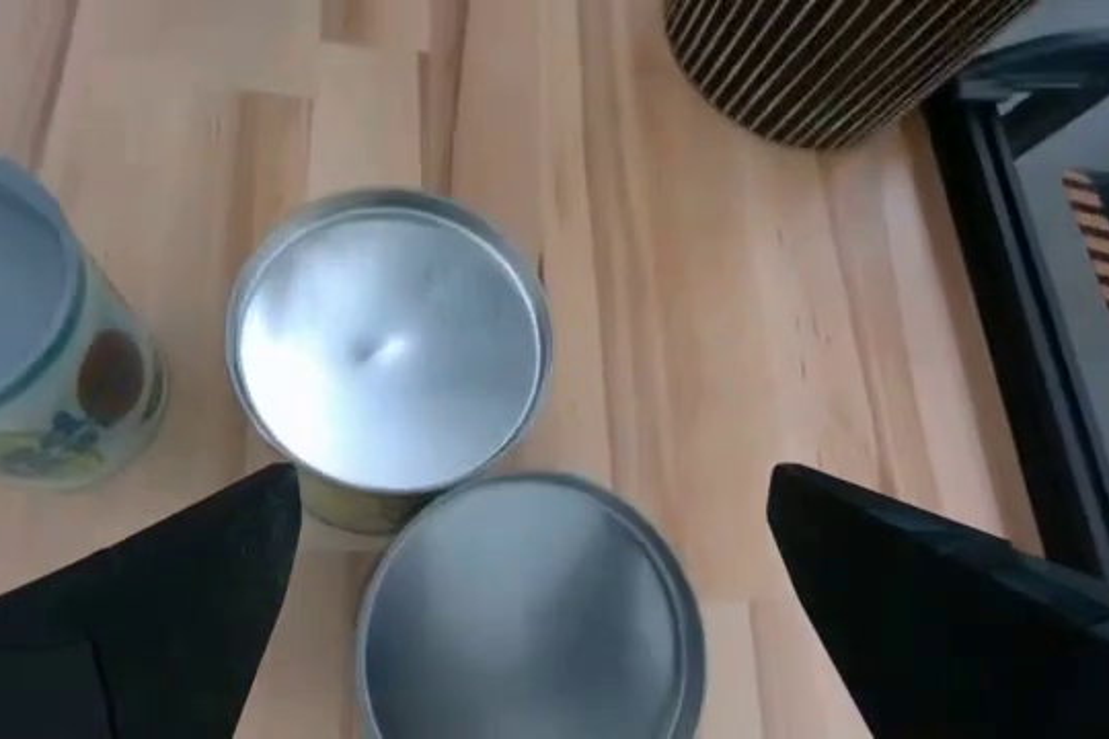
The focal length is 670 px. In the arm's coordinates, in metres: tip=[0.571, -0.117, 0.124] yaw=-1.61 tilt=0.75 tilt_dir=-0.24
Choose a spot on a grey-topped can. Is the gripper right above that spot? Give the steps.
Grey-topped can: pixel (530, 639)
Spot straight below the gripper: (508, 515)
Error right in the image ~ 0.005 m
Error up in the image ~ -0.024 m
Image right, in the arm's axes = (cos(yaw), sin(yaw)) = (cos(-1.61), sin(-1.61)) = (-0.039, -0.999)
Image up, in the arm's axes = (-sin(yaw), cos(yaw)) = (0.999, -0.039)
Move = error right * image right + error up * image up = 0.005 * (-0.039, -0.999) + (-0.024) * (0.999, -0.039) = (-0.024, -0.004) m
Goal = tip + move = (0.571, -0.117) + (-0.024, -0.004) = (0.547, -0.121) m
Length of the move = sqrt((-0.024)**2 + (-0.004)**2) = 0.024 m
Lined up (within 0.02 m)? 0.024 >= 0.02, so no
